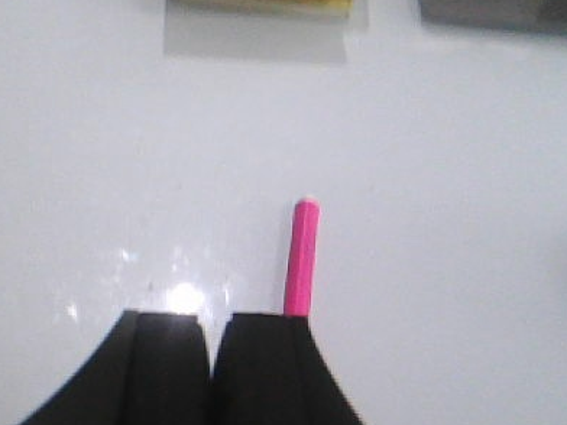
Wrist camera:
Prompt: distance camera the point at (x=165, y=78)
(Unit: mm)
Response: approx. 535 mm

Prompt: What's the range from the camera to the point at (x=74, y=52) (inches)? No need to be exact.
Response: approx. 21 in

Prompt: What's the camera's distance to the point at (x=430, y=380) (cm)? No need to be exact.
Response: approx. 40 cm

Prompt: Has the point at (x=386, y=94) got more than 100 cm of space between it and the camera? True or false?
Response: false

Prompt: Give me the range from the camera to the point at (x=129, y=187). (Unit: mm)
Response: approx. 464 mm

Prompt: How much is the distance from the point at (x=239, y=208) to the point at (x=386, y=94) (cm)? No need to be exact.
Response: approx. 16 cm

